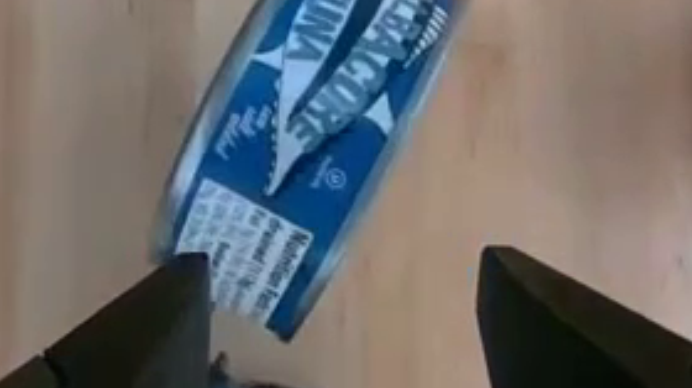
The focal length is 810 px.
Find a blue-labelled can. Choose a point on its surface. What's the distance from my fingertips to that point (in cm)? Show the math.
Where the fingertips would meet: at (364, 295), depth ≈ 10.9 cm
Blue-labelled can: at (310, 127), depth ≈ 13.6 cm
Forward = object depth − fingertip depth = 13.6 − 10.9 = 2.7 cm
Right of the fingertips ≈ -0.7 cm
Down from the fingertips ≈ -2.4 cm
Total distance = √(forward² + right² + down²) = √(2.7² + (-0.7)² + (-2.4)²) = 3.7 cm
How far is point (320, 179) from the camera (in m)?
0.14
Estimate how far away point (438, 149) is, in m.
0.22
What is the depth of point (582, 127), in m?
0.23
